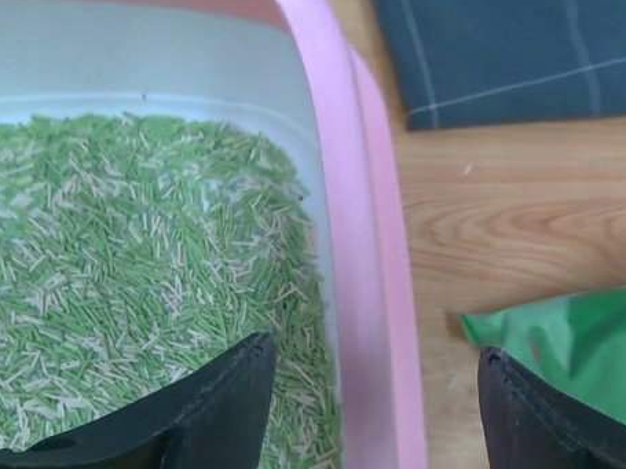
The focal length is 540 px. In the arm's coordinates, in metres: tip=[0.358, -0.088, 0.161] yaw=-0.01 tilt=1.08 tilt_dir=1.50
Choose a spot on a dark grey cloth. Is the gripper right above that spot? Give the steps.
Dark grey cloth: pixel (498, 37)
Spot straight below the gripper: (372, 354)
Gap right in the picture ≈ 0.080 m
Gap up in the picture ≈ 0.192 m
Picture right, in the arm's axes = (cos(yaw), sin(yaw)) = (cos(-0.01), sin(-0.01)) = (1.000, -0.010)
Picture up, in the arm's axes = (-sin(yaw), cos(yaw)) = (0.010, 1.000)
Move = gap right × picture right + gap up × picture up = 0.080 × (1.000, -0.010) + 0.192 × (0.010, 1.000) = (0.082, 0.191) m
Target = tip + move = (0.358, -0.088) + (0.082, 0.191) = (0.440, 0.103) m
Length of the move = √(0.082² + 0.191²) = 0.208 m
Lined up (within 0.02 m)? 0.208 ≥ 0.02, so no
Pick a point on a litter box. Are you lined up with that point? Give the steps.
Litter box: pixel (85, 28)
Spot straight below the gripper: (372, 354)
Gap right in the picture ≈ -0.136 m
Gap up in the picture ≈ 0.160 m
Picture right, in the arm's axes = (cos(yaw), sin(yaw)) = (cos(-0.01), sin(-0.01)) = (1.000, -0.010)
Picture up, in the arm's axes = (-sin(yaw), cos(yaw)) = (0.010, 1.000)
Move = gap right × picture right + gap up × picture up = -0.136 × (1.000, -0.010) + 0.160 × (0.010, 1.000) = (-0.134, 0.161) m
Target = tip + move = (0.358, -0.088) + (-0.134, 0.161) = (0.224, 0.073) m
Length of the move = √((-0.134)² + 0.161²) = 0.209 m
Lined up (within 0.02 m)? 0.209 ≥ 0.02, so no
